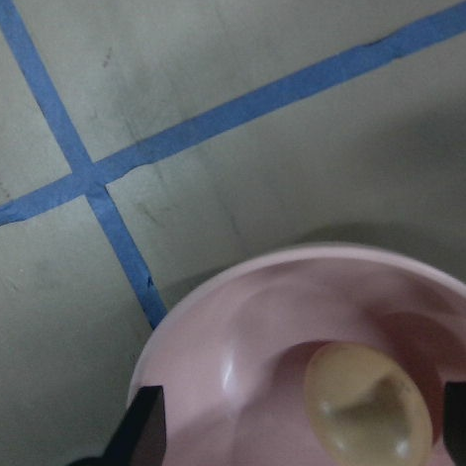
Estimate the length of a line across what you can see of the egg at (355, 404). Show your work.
Actual size ≈ 4.5 cm
Opposite edges: (305, 404), (425, 404)
Size in pixels = 425 - 305 = 120 px
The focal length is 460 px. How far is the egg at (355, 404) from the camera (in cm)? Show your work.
Distance from the camera = focal length * actual size / size in pixels = 460 * 4.5 / 120 = 17.2 cm
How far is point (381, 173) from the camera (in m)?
0.178
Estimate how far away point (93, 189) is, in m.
0.195
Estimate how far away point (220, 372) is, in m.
0.191
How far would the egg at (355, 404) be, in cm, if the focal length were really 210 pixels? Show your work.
Distance from the camera = focal length * actual size / size in pixels = 210 * 4.5 / 120 = 7.9 cm
